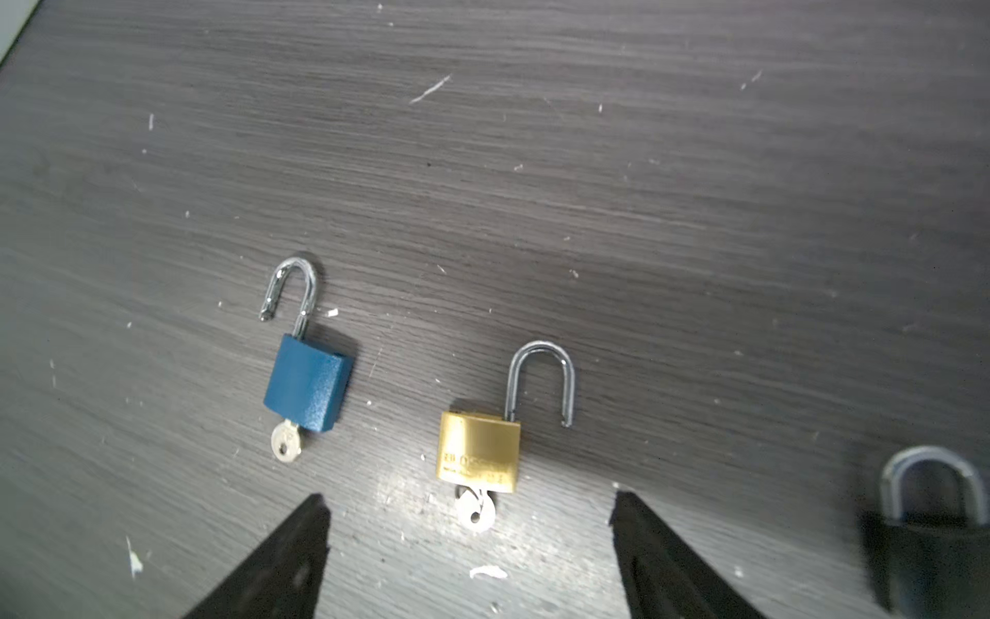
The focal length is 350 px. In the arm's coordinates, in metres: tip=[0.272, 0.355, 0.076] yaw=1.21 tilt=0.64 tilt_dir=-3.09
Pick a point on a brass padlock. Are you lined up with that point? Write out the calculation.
Brass padlock: pixel (479, 439)
Spot straight below the gripper: (505, 457)
Offset right in the picture ~ -0.011 m
Offset up in the picture ~ 0.006 m
Picture right, in the arm's axes = (cos(yaw), sin(yaw)) = (cos(1.21), sin(1.21)) = (0.353, 0.936)
Picture up, in the arm's axes = (-sin(yaw), cos(yaw)) = (-0.936, 0.353)
Move = offset right * picture right + offset up * picture up = -0.011 * (0.353, 0.936) + 0.006 * (-0.936, 0.353) = (-0.009, -0.008) m
Goal = tip + move = (0.272, 0.355) + (-0.009, -0.008) = (0.263, 0.347) m
Distance to move = sqrt((-0.009)**2 + (-0.008)**2) = 0.012 m
Lined up (within 0.02 m)? 0.012 < 0.02, so yes
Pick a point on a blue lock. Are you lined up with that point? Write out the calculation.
Blue lock: pixel (311, 372)
Spot straight below the gripper: (505, 457)
Offset right in the picture ~ -0.090 m
Offset up in the picture ~ 0.031 m
Picture right, in the arm's axes = (cos(yaw), sin(yaw)) = (cos(1.21), sin(1.21)) = (0.353, 0.936)
Picture up, in the arm's axes = (-sin(yaw), cos(yaw)) = (-0.936, 0.353)
Move = offset right * picture right + offset up * picture up = -0.090 * (0.353, 0.936) + 0.031 * (-0.936, 0.353) = (-0.061, -0.073) m
Goal = tip + move = (0.272, 0.355) + (-0.061, -0.073) = (0.211, 0.282) m
Distance to move = sqrt((-0.061)**2 + (-0.073)**2) = 0.095 m
Lined up (within 0.02 m)? 0.095 >= 0.02, so no
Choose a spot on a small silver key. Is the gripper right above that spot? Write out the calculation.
Small silver key: pixel (286, 441)
Spot straight below the gripper: (505, 457)
Offset right in the picture ~ -0.107 m
Offset up in the picture ~ 0.000 m
Picture right, in the arm's axes = (cos(yaw), sin(yaw)) = (cos(1.21), sin(1.21)) = (0.353, 0.936)
Picture up, in the arm's axes = (-sin(yaw), cos(yaw)) = (-0.936, 0.353)
Move = offset right * picture right + offset up * picture up = -0.107 * (0.353, 0.936) + 0.000 * (-0.936, 0.353) = (-0.038, -0.100) m
Goal = tip + move = (0.272, 0.355) + (-0.038, -0.100) = (0.234, 0.255) m
Distance to move = sqrt((-0.038)**2 + (-0.100)**2) = 0.107 m
Lined up (within 0.02 m)? 0.107 >= 0.02, so no
